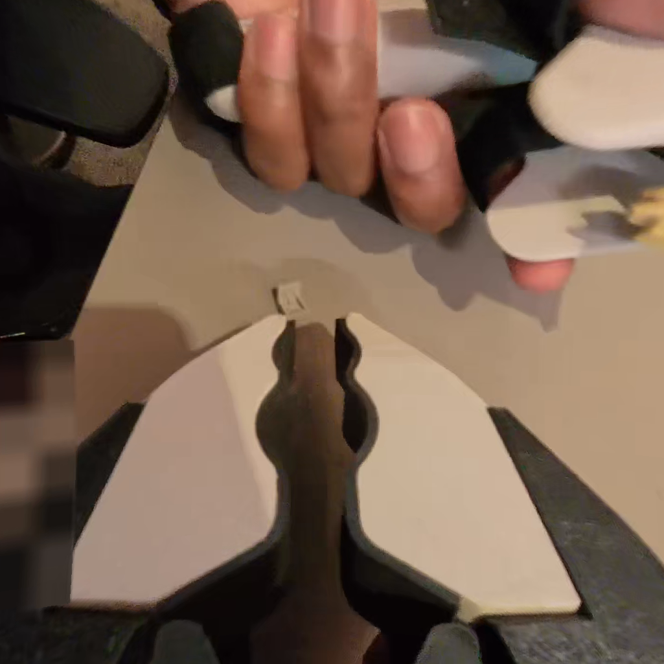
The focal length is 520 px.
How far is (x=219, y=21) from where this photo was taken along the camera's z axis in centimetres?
13.4

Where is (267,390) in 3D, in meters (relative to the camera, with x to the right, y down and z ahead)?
(-0.012, 0.011, 0.097)

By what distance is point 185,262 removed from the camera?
163 mm

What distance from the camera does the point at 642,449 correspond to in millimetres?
188

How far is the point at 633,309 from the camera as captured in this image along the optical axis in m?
0.21

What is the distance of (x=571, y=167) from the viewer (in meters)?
0.15

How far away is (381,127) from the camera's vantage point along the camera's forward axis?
0.14m

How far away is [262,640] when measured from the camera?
0.14 metres

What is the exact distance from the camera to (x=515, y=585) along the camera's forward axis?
65 millimetres

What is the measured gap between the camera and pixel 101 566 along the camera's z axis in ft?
0.21

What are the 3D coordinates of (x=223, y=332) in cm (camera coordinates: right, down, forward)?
(-3.4, 0.1, 15.9)
